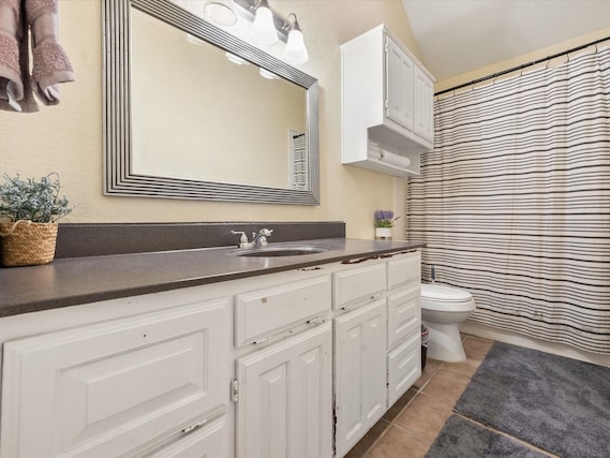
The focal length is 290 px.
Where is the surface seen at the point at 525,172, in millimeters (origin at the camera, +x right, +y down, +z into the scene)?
(1656, -426, 2117)

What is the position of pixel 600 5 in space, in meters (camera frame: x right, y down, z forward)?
(2.03, -1.53, 1.93)

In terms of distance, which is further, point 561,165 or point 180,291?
point 561,165

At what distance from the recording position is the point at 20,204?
0.78 meters

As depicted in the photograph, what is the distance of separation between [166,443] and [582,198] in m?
2.55

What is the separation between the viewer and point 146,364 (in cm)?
58

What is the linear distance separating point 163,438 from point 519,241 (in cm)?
247

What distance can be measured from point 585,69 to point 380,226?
1.69 m

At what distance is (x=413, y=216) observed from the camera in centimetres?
270

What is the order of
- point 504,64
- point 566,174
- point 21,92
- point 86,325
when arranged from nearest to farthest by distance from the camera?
point 86,325 < point 21,92 < point 566,174 < point 504,64

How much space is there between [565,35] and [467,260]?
182 cm

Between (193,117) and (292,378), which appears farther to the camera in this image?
(193,117)

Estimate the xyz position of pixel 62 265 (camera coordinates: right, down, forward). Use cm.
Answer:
(-66, 10, 81)

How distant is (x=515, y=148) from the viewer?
7.11ft

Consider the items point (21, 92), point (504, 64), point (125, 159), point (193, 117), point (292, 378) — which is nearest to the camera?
point (21, 92)

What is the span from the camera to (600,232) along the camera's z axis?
5.89 ft

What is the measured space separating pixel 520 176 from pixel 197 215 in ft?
7.55

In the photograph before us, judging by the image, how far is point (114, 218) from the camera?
103 centimetres

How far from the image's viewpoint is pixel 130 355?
1.86 feet

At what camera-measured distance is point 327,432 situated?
39.5 inches

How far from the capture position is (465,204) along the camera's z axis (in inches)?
94.0

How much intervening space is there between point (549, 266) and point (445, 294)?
78cm

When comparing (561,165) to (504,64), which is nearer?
(561,165)
